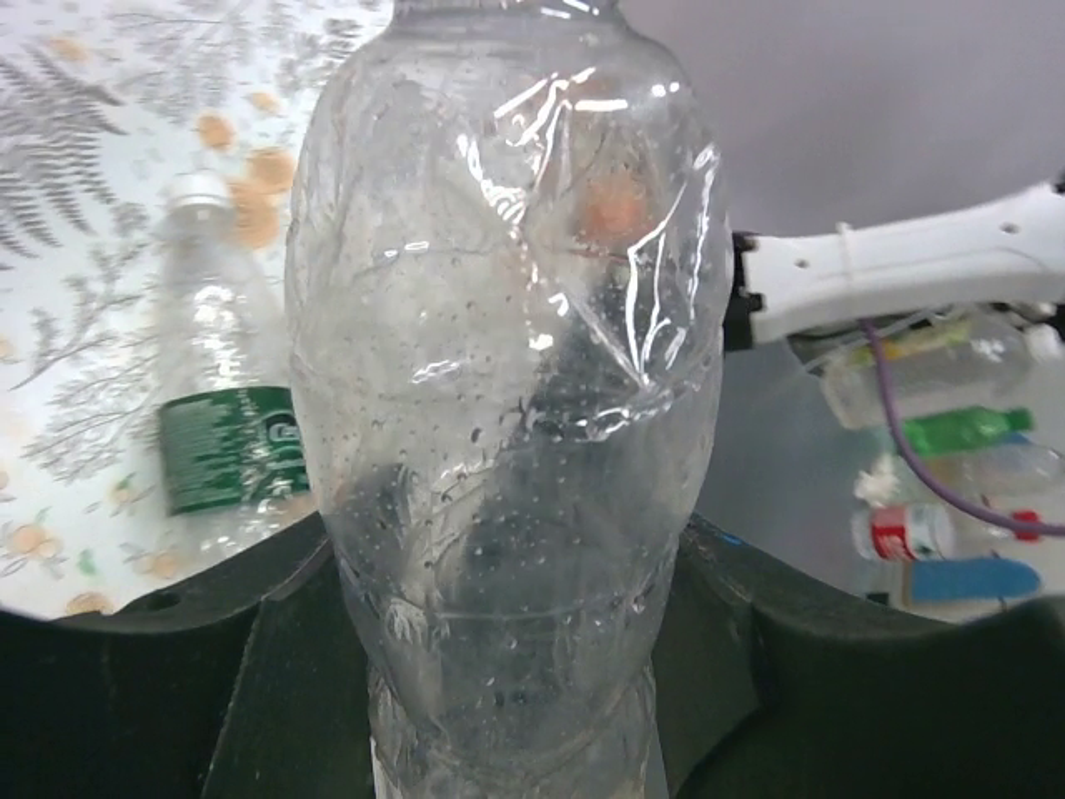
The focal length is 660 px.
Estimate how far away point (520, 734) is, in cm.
9.9
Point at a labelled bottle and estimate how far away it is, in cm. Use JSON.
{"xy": [959, 362], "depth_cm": 71.0}
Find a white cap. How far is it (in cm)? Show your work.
Location: (205, 187)
Opposite edges: (168, 190), (226, 188)
Size in the image = sqrt((226 - 168)^2 + (190 - 188)^2) = 58 px
Physical size ≈ 3.2 cm
Depth = focal length * physical size / size in the image = 660 * 3.2 / 58 = 36.4 cm
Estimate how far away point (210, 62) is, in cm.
41.1
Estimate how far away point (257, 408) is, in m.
0.313
